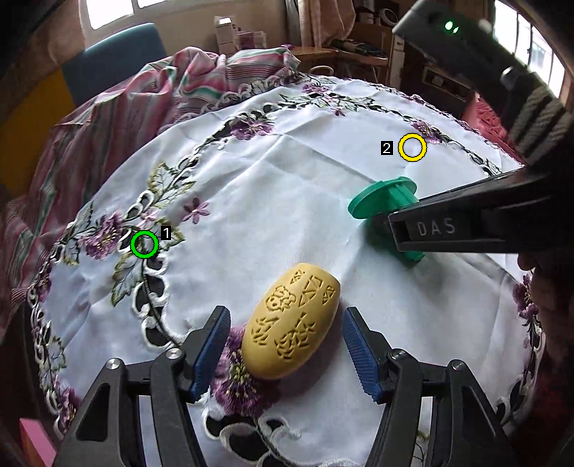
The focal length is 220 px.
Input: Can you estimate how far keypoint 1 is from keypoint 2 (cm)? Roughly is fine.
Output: 34
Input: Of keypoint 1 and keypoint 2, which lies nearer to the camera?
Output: keypoint 1
